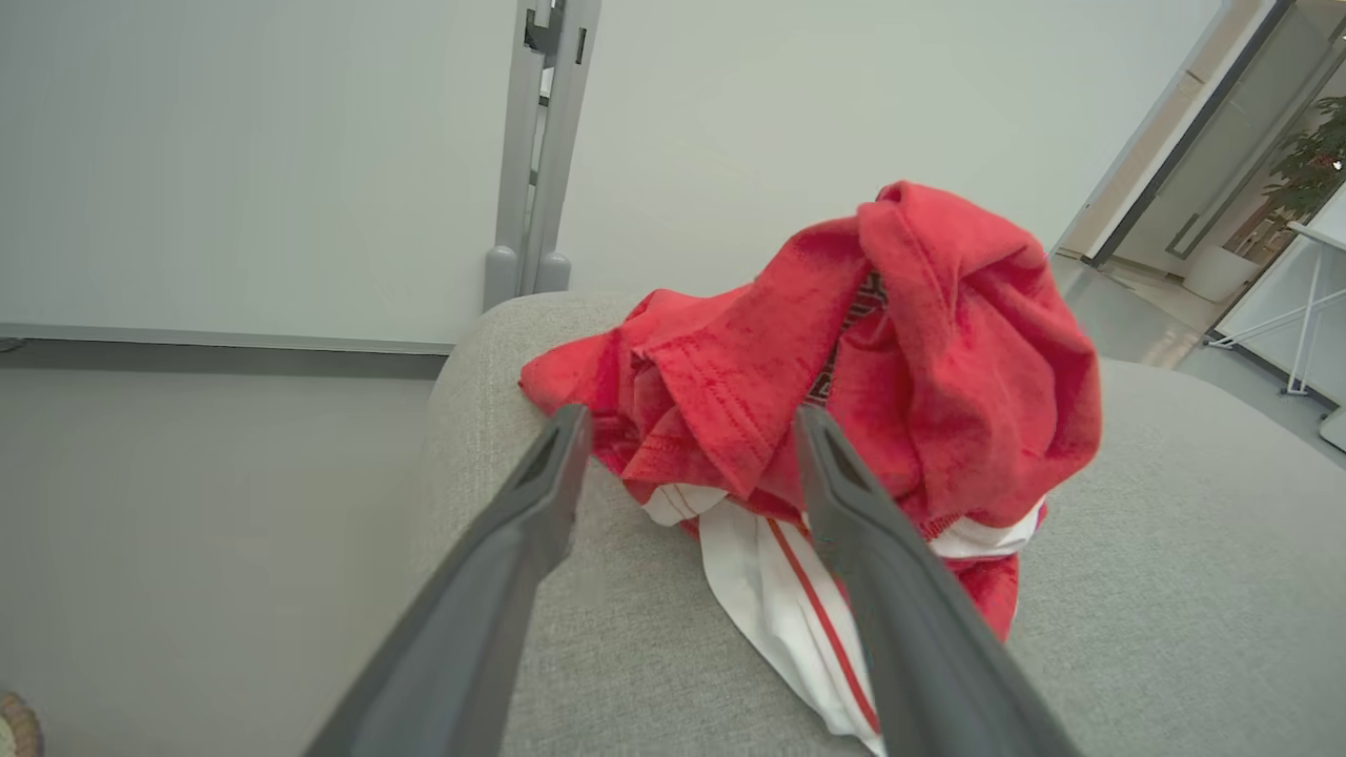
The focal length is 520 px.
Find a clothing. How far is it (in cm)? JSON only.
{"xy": [899, 324], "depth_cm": 13.7}
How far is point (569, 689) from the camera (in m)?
0.183
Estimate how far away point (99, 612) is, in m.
0.418
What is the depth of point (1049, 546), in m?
0.282
